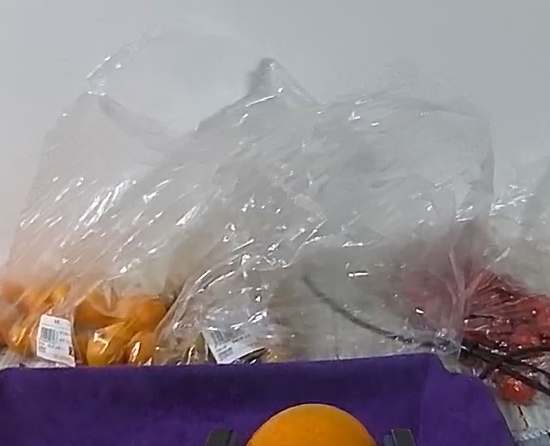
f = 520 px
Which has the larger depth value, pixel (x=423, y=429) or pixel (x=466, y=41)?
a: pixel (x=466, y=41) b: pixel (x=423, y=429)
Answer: a
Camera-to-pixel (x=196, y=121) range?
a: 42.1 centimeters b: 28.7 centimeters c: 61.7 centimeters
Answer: a
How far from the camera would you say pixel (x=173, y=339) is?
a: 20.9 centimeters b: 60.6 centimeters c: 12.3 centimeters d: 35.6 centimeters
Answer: d
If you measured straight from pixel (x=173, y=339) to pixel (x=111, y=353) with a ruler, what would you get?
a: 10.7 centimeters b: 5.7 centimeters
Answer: b
